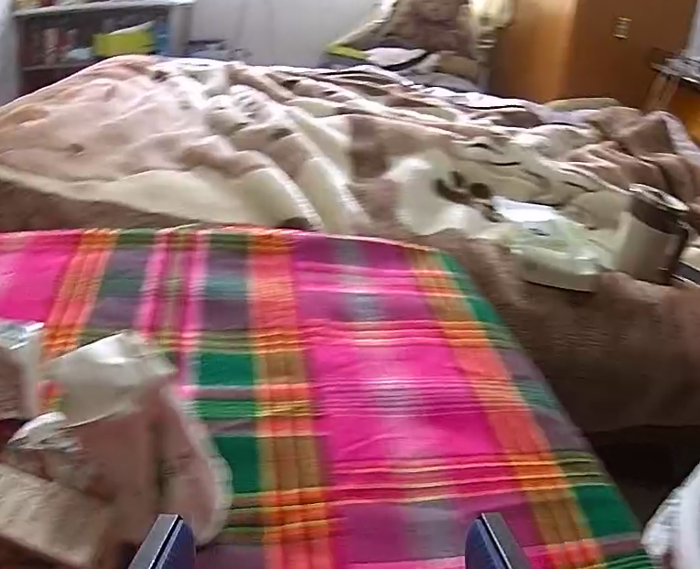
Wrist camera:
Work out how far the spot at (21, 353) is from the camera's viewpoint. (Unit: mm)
230 mm
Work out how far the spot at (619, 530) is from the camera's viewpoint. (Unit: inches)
9.6 in
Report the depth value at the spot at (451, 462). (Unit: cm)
27.1 cm
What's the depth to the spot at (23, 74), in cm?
204.4 cm
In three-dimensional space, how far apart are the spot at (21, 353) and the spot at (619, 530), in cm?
30.7 cm
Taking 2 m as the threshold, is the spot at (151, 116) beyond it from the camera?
no
